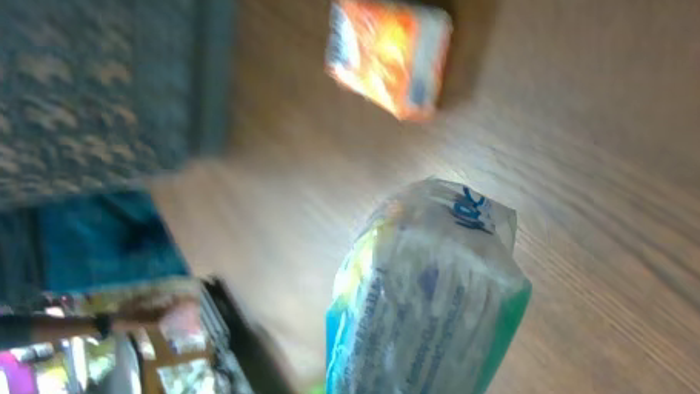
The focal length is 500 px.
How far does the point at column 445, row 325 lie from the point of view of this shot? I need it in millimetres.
71 mm
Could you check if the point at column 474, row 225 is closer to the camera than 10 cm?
yes
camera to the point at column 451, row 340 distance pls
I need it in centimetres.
7.0 cm
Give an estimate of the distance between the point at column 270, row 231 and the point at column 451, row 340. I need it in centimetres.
41.6 cm
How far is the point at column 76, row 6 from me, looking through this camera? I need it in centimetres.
42.1 cm
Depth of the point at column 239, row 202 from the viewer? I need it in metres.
0.532 m
